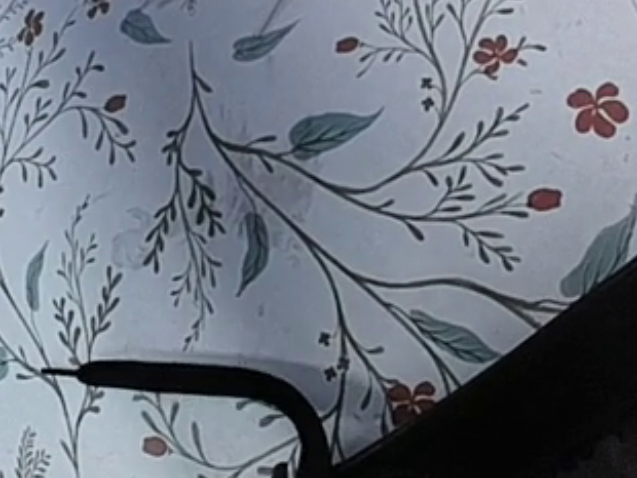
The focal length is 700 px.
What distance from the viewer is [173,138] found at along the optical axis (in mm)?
248

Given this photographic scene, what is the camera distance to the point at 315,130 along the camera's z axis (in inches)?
8.72

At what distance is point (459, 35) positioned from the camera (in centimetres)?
20.5

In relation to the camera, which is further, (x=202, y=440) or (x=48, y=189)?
(x=48, y=189)

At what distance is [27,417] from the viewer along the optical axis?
25.6cm

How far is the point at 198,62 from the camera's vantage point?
0.250 m

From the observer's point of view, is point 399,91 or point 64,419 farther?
point 64,419

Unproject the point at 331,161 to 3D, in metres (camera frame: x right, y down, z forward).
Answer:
(0.004, -0.024, 0.217)

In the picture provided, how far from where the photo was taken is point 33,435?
253 mm

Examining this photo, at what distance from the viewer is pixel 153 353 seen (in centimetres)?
23.4

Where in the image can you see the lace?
(196, 378)

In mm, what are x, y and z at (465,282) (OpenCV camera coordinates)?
(40, 12, 191)

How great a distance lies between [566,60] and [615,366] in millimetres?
97

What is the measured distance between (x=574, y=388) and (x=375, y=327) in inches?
3.01

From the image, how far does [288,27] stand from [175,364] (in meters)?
0.121

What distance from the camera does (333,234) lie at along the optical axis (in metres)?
0.212

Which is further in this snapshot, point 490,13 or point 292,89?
point 292,89

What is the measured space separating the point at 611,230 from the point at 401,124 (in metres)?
0.071
